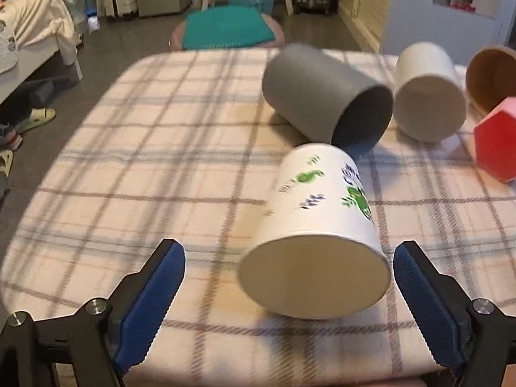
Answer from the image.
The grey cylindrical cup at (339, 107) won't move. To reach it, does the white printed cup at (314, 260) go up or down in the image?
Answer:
up
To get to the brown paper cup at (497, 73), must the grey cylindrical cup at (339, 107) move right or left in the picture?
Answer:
right
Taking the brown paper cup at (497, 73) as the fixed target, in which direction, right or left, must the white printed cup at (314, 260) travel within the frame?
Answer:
right
